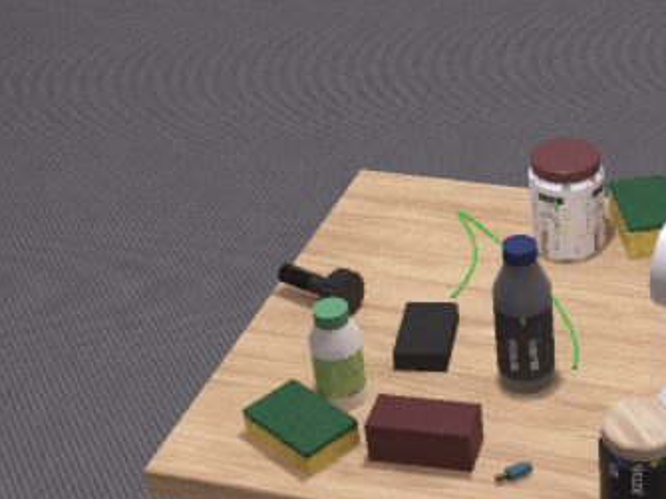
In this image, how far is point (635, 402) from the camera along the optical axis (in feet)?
3.65

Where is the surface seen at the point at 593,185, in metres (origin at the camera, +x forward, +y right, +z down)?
(1.415, 0.249, -0.061)

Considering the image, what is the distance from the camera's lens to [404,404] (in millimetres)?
1249

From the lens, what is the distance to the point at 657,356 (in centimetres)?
132.1

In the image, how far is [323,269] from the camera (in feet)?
4.93

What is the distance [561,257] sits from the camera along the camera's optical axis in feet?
4.77

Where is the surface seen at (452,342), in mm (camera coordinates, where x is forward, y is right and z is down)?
(1363, 109, 86)

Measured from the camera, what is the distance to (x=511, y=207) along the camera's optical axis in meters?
1.55

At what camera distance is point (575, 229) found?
143.4cm

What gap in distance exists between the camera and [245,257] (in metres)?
2.98

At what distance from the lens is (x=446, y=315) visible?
4.515ft
